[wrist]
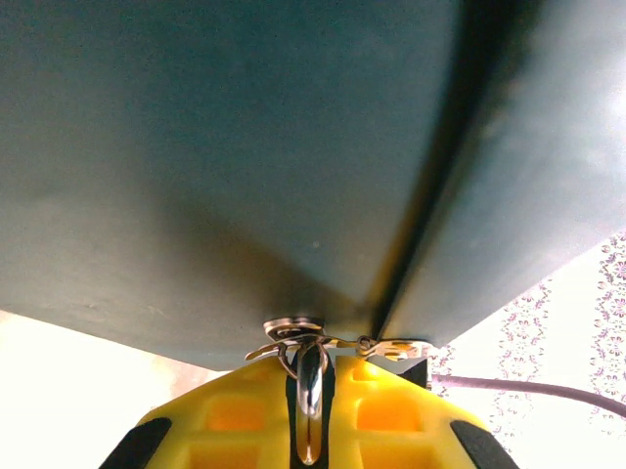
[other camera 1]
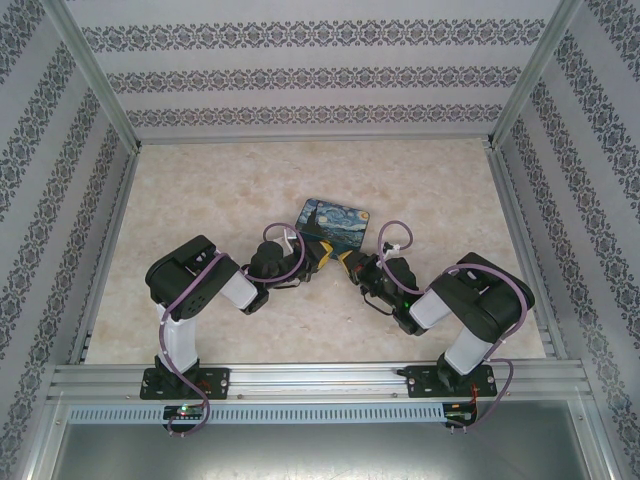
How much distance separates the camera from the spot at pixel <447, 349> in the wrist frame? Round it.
25 inches.
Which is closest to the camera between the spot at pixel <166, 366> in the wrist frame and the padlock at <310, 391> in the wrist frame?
The padlock at <310, 391> in the wrist frame.
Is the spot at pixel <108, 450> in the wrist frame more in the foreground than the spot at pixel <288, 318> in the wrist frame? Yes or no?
No.
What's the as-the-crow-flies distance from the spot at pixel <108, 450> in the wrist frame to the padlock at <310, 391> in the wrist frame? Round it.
4 inches.
